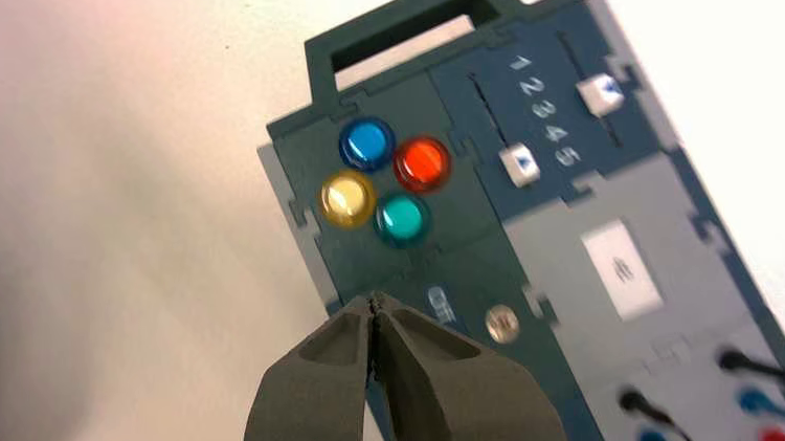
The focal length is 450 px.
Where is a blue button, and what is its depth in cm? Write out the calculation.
Location: (367, 134)
Edges: (340, 144), (394, 144)
Span in pixels = 394 - 340 = 54 px
Physical span ≈ 3.0 cm
Depth = focal length · physical span / span in pixels = 450 · 3.0 / 54 = 25.0 cm
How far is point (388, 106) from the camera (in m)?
0.257
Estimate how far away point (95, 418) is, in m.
0.342
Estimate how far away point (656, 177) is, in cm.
24.5
